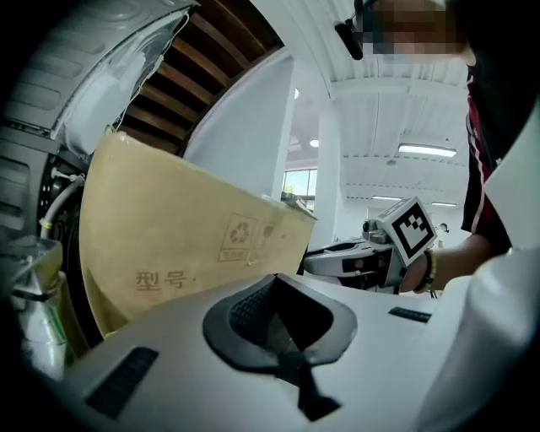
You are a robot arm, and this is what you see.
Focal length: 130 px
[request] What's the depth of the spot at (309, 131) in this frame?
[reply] 259.7 cm or so.
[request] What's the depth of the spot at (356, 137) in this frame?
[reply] 206.5 cm or so.
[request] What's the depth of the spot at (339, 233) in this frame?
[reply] 589.4 cm or so.
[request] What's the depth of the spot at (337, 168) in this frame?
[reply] 132.3 cm or so.
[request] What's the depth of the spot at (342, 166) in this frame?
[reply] 326.9 cm or so.
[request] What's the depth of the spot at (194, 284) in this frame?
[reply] 13.7 cm or so.
